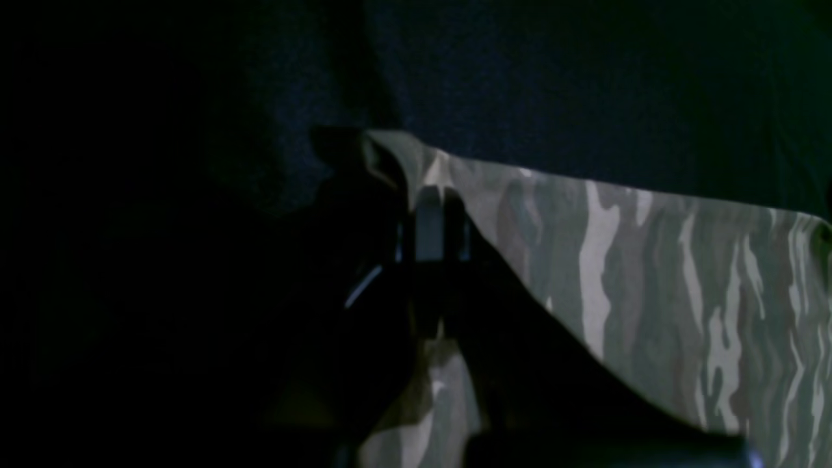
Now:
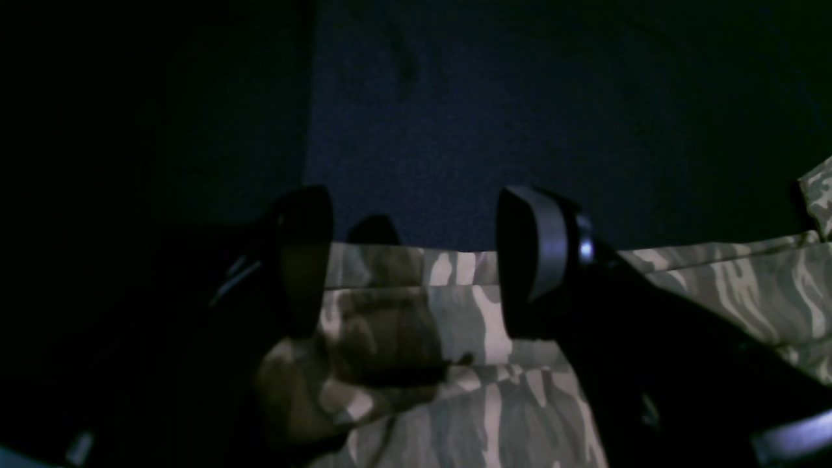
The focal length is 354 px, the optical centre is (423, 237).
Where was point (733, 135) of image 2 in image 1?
out of view
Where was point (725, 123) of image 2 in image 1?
out of view
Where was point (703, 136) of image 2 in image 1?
out of view
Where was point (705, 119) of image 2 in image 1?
out of view
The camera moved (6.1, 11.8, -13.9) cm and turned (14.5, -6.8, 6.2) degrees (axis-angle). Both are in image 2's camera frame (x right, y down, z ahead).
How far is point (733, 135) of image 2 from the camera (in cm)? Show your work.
Match in image 1: out of view, so can't triangulate
Estimated depth ≈ 28.5 cm
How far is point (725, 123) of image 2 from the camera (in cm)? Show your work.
Match in image 1: out of view, so can't triangulate
Estimated depth ≈ 28.9 cm
